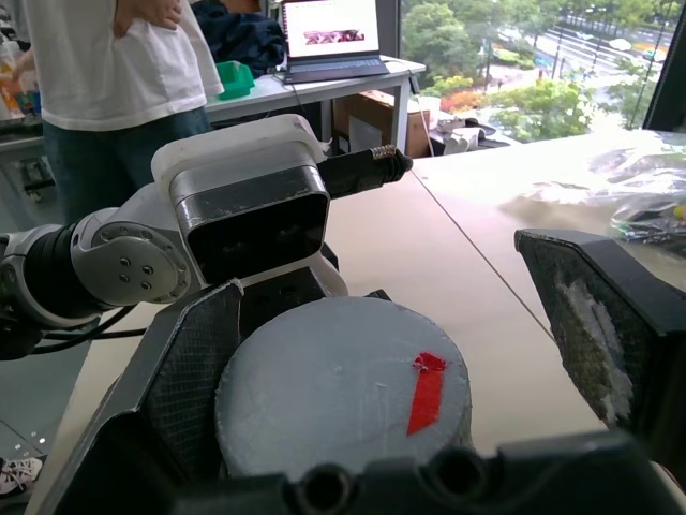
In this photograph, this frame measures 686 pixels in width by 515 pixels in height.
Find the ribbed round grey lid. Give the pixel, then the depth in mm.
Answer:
(343,397), 76 mm

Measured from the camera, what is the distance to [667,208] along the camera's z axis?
44.7 centimetres

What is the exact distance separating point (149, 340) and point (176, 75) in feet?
3.295

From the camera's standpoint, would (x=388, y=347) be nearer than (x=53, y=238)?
Yes

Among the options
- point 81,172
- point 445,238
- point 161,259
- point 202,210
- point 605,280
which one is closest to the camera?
point 605,280

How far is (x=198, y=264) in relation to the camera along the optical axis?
0.122 m

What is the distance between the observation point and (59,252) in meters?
0.229

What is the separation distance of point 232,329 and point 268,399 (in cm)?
2.3

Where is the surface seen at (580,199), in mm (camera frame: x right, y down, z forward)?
(290, -69, 501)

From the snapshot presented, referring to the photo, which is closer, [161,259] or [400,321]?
[400,321]

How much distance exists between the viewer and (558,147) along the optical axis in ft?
2.275

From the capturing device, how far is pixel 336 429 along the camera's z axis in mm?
73

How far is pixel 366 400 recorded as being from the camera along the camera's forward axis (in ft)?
0.248

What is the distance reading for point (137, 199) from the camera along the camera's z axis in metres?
0.224

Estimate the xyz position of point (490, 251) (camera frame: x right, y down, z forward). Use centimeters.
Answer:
(16.8, -0.5, 46.3)

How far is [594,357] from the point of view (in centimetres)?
7.2

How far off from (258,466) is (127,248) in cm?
17.5

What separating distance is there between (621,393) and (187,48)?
3.544 ft
